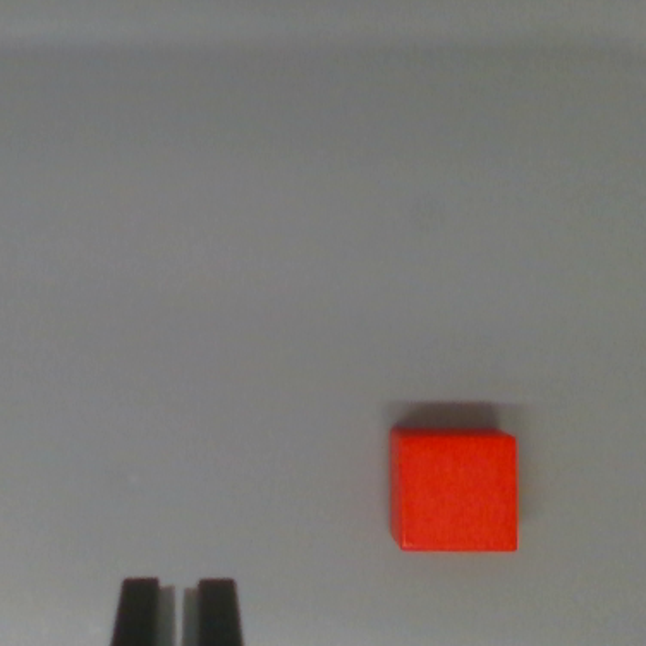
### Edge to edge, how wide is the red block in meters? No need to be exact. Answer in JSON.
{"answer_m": 0.05}

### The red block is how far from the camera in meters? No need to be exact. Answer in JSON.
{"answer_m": 0.40}

